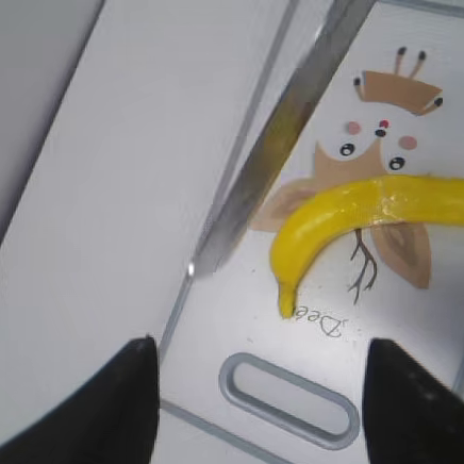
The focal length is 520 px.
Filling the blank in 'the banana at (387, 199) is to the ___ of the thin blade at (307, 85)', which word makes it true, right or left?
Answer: Right.
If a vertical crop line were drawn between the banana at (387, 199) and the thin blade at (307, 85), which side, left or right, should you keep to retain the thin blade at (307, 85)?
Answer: Left.
